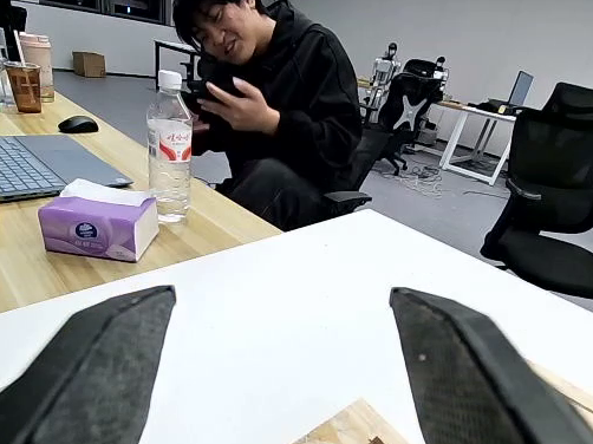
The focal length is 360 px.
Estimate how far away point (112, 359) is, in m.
0.068
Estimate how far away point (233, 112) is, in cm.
84.7
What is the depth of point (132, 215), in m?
0.462
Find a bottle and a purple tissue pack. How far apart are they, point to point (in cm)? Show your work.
Bottle: pixel (169, 117), depth: about 52.1 cm
Purple tissue pack: pixel (79, 226), depth: about 45.3 cm
Difference in the image plane: about 19.0 cm
Depth difference = 52.1 - 45.3 = 6.8 cm
Straight-line distance = sqrt(difference in the image plane^2 + depth difference^2) = sqrt(19.0^2 + 6.8^2) = 20.2 cm
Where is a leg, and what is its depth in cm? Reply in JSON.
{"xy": [268, 188], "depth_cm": 87.9}
